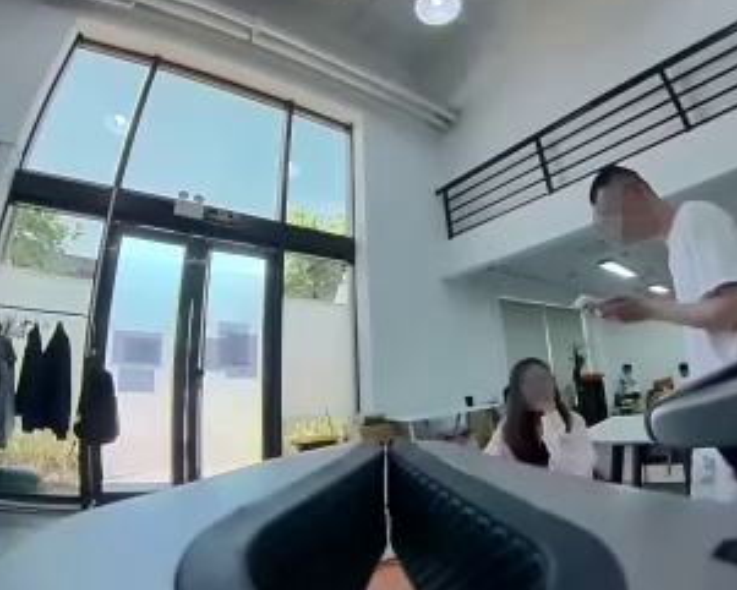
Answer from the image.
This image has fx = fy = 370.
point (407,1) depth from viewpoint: 400cm
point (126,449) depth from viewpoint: 262cm
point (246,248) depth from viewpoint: 356cm
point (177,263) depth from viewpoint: 316cm
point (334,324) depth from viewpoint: 394cm
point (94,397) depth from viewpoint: 229cm
